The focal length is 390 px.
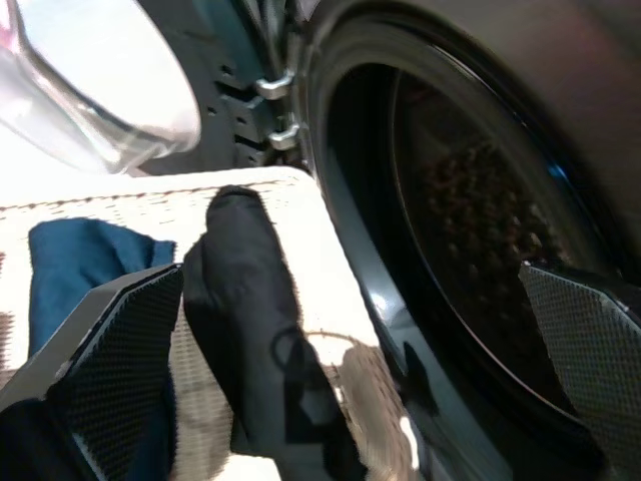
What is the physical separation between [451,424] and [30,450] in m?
0.35

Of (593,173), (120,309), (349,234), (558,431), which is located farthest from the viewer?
(349,234)

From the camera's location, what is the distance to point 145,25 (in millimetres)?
306

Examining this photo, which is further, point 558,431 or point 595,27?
point 558,431

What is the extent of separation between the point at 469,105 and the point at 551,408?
0.930ft

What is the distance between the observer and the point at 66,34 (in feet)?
1.03

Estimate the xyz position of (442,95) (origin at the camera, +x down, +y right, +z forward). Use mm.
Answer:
(-59, 51, 161)

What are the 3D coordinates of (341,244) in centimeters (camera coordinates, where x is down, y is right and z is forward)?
(0.4, 2.4, 40.5)

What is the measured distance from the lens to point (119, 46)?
1.046ft

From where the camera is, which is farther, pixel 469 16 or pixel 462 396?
pixel 462 396

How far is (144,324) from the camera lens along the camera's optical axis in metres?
0.08

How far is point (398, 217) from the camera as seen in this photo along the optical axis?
1.391 feet

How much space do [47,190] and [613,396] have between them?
43.8 cm

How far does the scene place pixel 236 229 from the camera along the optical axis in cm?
39.1

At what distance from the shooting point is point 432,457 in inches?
13.19

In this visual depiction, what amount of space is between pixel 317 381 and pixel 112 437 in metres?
0.29

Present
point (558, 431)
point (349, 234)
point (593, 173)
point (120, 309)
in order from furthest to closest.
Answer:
point (349, 234) > point (558, 431) > point (593, 173) > point (120, 309)

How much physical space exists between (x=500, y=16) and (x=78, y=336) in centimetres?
12.5

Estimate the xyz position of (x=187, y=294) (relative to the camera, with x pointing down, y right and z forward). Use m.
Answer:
(0.054, -0.128, 0.388)

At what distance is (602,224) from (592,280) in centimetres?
4.6

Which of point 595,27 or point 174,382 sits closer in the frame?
point 595,27

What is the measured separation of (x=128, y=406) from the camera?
0.07m

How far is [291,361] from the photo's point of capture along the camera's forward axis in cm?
33.7
